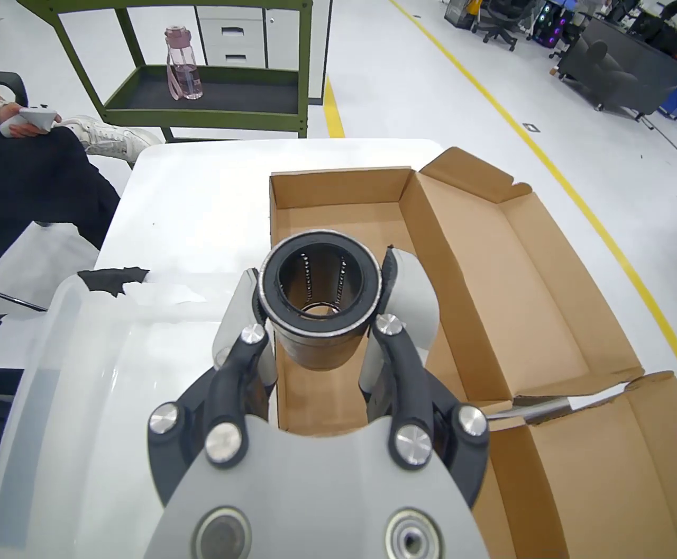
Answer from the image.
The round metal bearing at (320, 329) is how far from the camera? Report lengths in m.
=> That's 0.09 m.
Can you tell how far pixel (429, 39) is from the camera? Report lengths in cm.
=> Estimated at 240 cm.
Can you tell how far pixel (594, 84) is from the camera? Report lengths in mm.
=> 1914 mm, roughly.
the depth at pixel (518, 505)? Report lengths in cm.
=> That's 21 cm.
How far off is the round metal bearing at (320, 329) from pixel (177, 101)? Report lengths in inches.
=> Best guess: 43 in.
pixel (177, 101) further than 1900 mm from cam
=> no
